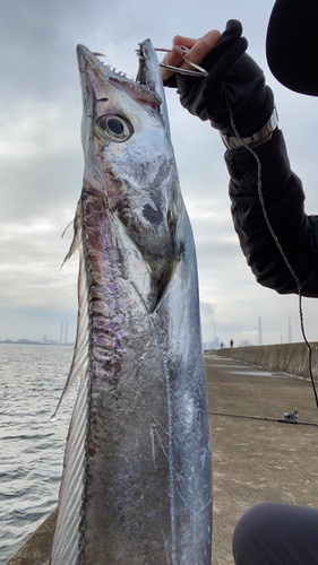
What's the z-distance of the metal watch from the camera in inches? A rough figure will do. approximately 21 inches
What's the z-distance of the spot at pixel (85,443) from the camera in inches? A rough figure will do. approximately 12 inches
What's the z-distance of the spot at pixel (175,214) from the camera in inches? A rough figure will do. approximately 15 inches
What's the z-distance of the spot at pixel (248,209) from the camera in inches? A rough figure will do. approximately 23 inches
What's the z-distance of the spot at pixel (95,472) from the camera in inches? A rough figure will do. approximately 12 inches
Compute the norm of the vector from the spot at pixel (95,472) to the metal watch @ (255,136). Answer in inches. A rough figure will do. approximately 17 inches
